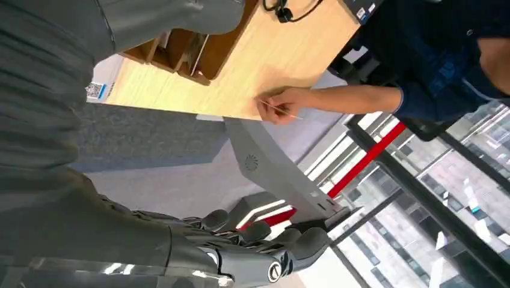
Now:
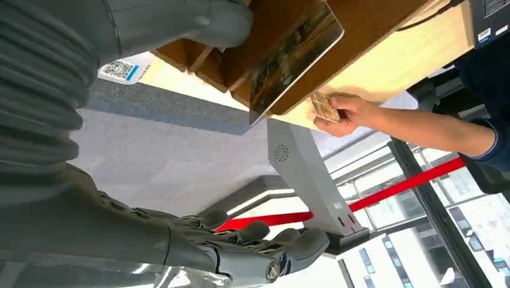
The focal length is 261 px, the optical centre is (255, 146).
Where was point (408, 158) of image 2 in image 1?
[368, 141]
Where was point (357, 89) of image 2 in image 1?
[286, 80]
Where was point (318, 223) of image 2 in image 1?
[302, 214]
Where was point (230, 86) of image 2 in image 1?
[175, 67]
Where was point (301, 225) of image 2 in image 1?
[289, 222]
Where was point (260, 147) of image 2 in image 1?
[232, 169]
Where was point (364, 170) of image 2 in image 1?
[335, 165]
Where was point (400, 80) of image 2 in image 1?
[317, 62]
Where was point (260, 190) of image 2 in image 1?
[245, 212]
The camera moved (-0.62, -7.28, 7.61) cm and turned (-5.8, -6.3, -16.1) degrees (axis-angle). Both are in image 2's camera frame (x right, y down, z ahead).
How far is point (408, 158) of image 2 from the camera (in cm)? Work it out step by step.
Same point in image 1: (368, 141)
Lens distortion: small
Without the rotation = (368, 141) rotated by (5.8, 6.3, 16.1) degrees = (404, 151)
Parallax in y = 151 - 158 = -7 px, too small to triangulate
Depth ≈ 299.8 cm
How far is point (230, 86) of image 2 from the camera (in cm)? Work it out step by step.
Same point in image 1: (175, 67)
Lens distortion: small
Without the rotation = (175, 67) rotated by (5.8, 6.3, 16.1) degrees = (231, 24)
Parallax in y = 24 - 86 = -62 px
Pixels from centre = 24 - 146 = -122 px
Depth = (focal length · move down - pixels from centre · move ahead) / parallax = (261 · (-7.28) - (-122) · 7.61) / (-62) = (-1900.08 - (-928.42)) / (-62) = -971.66 / (-62) = 15.7 cm
